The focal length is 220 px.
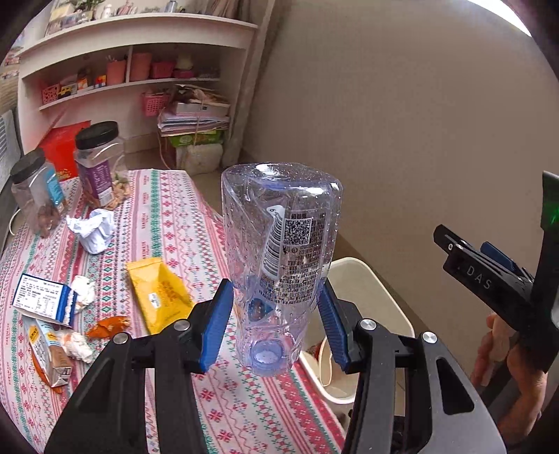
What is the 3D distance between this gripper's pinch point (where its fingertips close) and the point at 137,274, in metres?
0.24

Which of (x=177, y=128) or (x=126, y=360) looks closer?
(x=126, y=360)

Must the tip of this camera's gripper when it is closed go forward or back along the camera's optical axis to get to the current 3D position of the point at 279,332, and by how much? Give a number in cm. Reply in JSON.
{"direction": "back", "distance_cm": 2.0}

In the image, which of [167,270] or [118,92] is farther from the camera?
[118,92]

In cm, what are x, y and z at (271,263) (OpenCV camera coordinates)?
(-0.2, 1.3, 8.8)

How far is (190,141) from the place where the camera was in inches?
33.40

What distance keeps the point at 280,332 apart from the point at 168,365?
70 mm

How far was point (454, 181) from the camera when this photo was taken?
1.328 ft

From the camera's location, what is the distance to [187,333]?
71mm

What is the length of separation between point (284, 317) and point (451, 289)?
0.63 metres

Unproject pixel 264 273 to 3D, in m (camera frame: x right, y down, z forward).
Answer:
(-0.005, 0.018, 0.092)

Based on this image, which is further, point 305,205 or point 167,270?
point 167,270

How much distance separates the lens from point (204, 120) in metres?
0.82

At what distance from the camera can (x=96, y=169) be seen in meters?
0.27

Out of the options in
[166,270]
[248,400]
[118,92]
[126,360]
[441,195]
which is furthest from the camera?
[118,92]

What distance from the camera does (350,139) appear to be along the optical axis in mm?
623

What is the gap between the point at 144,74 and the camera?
67.8 centimetres

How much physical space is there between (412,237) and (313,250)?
1.964ft

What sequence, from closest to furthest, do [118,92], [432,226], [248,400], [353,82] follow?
[248,400] < [432,226] < [353,82] < [118,92]

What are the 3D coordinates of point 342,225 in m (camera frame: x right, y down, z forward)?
(0.240, -0.022, 0.744)

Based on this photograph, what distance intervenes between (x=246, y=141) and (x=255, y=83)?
0.33 metres

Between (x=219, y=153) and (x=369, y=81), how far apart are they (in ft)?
2.41

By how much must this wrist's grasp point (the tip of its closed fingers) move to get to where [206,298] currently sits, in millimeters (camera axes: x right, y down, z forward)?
(-98, 61, 156)

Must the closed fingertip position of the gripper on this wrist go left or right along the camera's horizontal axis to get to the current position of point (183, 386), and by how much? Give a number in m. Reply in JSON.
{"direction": "left", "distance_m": 0.026}

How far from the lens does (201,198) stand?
48.2 cm

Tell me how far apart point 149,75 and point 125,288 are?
1.04 meters

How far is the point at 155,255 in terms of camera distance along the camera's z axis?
1.014ft
